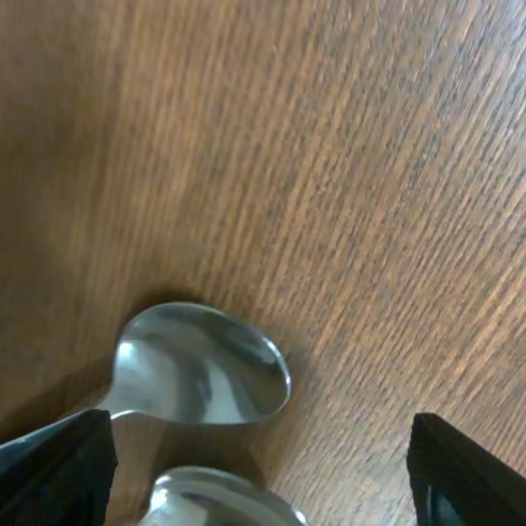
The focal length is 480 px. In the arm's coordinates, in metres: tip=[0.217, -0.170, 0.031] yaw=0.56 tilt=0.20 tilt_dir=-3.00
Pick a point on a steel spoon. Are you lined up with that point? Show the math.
Steel spoon: pixel (199, 366)
Going straight down, the gripper lands at: (283, 335)
Gap right in the image ≈ -0.025 m
Gap up in the image ≈ -0.012 m
Image right, in the arm's axes = (cos(yaw), sin(yaw)) = (cos(0.56), sin(0.56)) = (0.847, 0.531)
Image up, in the arm's axes = (-sin(yaw), cos(yaw)) = (-0.531, 0.847)
Move = gap right * image right + gap up * image up = -0.025 * (0.847, 0.531) + (-0.012) * (-0.531, 0.847) = (-0.015, -0.023) m
Target = tip + move = (0.217, -0.170) + (-0.015, -0.023) = (0.202, -0.193) m
Distance to move = sqrt((-0.015)^2 + (-0.023)^2) = 0.027 m
Lined up (within 0.02 m)? 0.027 >= 0.02, so no
